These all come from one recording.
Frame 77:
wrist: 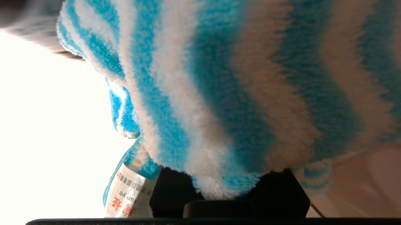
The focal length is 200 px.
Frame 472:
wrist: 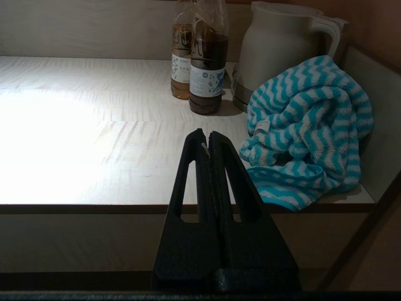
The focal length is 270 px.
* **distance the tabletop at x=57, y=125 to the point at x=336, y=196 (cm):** 46.3
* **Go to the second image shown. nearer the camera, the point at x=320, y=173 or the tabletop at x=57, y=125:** point at x=320, y=173
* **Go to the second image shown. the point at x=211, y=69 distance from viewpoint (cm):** 47.2
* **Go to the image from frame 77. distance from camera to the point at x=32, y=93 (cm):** 25.4
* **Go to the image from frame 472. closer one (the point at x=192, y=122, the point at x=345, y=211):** point at x=345, y=211
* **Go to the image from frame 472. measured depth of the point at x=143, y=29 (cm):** 69.7
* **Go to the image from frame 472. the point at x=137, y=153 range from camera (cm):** 42.2
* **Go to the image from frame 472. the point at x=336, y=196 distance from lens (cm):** 38.3
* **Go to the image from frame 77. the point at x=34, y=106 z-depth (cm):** 25.8
